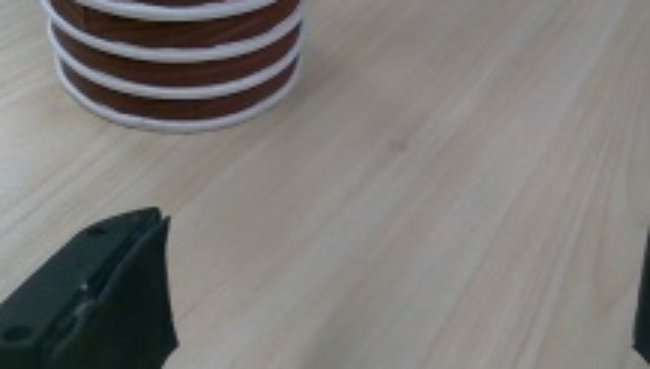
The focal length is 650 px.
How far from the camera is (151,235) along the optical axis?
0.091 meters

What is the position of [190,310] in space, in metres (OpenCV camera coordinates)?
(-0.035, 0.033, 0.169)

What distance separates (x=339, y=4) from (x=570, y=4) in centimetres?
11.4

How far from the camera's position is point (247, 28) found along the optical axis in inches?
7.95

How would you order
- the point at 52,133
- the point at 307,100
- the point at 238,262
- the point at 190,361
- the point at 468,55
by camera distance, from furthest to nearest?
the point at 468,55 → the point at 307,100 → the point at 52,133 → the point at 238,262 → the point at 190,361

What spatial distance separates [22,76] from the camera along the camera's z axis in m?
0.229

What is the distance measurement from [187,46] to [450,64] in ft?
0.374

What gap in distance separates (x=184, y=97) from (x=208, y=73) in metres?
0.011

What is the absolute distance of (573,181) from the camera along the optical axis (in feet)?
0.727

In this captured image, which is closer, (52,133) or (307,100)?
(52,133)

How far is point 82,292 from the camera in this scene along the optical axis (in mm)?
74

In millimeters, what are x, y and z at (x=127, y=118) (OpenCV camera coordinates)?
(-64, -21, 213)

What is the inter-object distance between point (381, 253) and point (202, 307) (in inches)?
2.12

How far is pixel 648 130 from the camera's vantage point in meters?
0.247

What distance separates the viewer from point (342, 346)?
0.166 m

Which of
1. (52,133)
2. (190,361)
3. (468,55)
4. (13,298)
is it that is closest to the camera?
(13,298)

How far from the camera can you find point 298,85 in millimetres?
242

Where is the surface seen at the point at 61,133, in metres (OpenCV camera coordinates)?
(-0.084, -0.016, 0.211)

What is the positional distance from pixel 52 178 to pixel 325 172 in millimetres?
83

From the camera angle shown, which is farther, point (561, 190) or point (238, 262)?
point (561, 190)

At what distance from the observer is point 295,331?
16.8 cm

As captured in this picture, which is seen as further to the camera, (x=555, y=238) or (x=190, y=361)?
(x=555, y=238)

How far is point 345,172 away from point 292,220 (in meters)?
0.028
